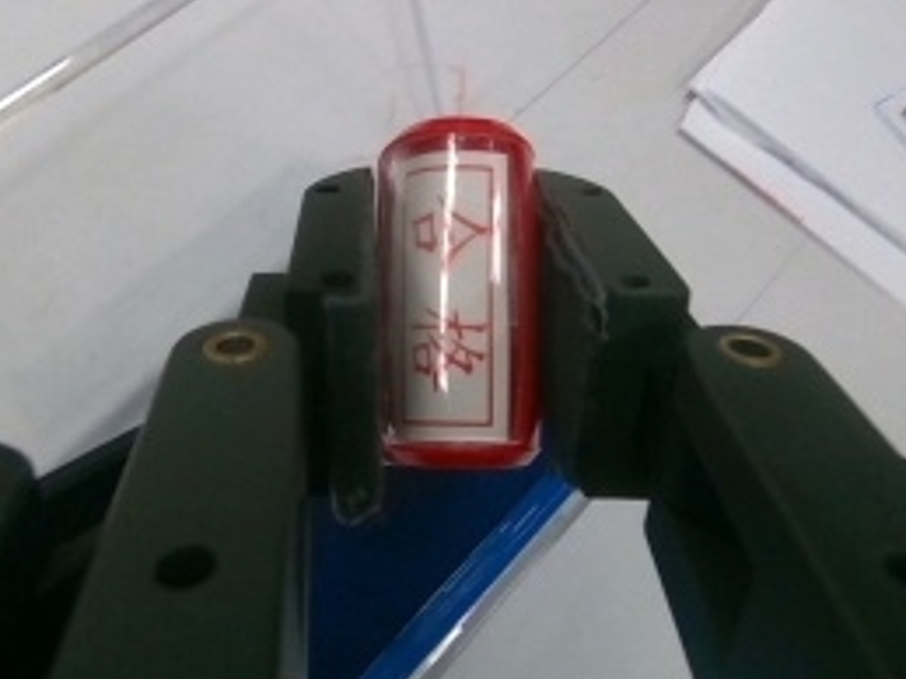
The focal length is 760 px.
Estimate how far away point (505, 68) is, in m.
0.250
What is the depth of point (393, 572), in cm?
17.6
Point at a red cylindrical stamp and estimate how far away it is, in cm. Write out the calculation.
Position in the image: (456, 222)
Edges: (458, 117), (458, 467)
Apparent size = 467 - 117 = 350 px
Real size ≈ 4.8 cm
Depth = focal length × real size / apparent size = 760 × 4.8 / 350 = 10.4 cm
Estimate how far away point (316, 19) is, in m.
0.252
